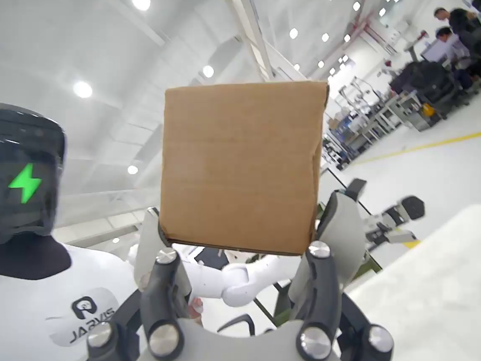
Query: check: width of the carton < 11 cm?
1. Yes 2. No
Result: 1.
Query: How much distance separates the camera from the carton?
1. 7 cm 2. 9 cm
Result: 2.
Query: How far off is the counter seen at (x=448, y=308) from whoever took this picture?
1. 35 cm 2. 20 cm
Result: 1.
